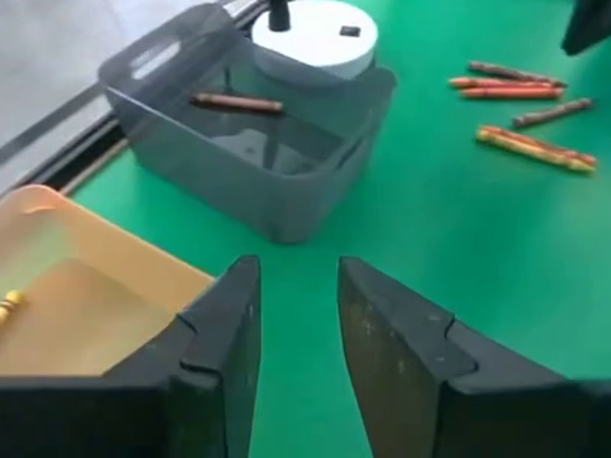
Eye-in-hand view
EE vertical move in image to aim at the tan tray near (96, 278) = down
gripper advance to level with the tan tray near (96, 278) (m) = 0.204
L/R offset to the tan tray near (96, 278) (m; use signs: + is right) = -0.123
